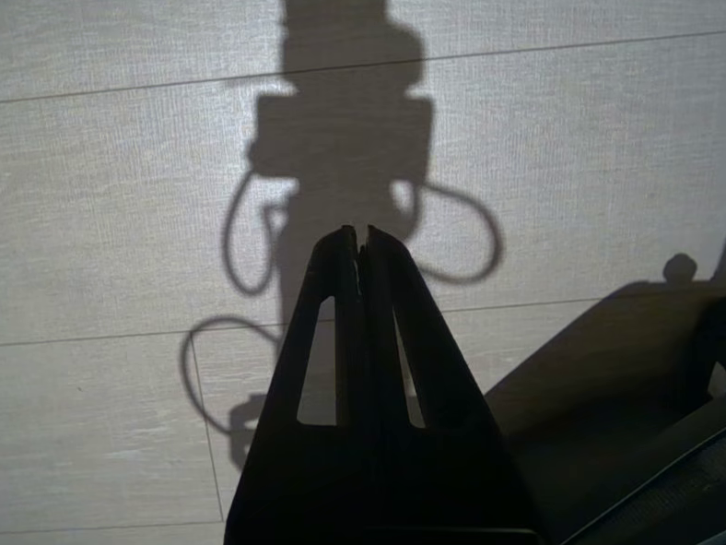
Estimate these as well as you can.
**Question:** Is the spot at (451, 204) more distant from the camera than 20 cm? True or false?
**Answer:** true

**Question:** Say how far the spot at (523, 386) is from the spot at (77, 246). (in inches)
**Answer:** The estimated distance from the spot at (77, 246) to the spot at (523, 386) is 15.4 in.

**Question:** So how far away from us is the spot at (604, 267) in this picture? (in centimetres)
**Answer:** Relative to the camera, the spot at (604, 267) sits at a depth of 50.1 cm.

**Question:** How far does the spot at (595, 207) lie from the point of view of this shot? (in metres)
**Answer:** In this image, the depth of the spot at (595, 207) is roughly 0.485 m.

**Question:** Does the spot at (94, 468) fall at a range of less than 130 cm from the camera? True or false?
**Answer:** true

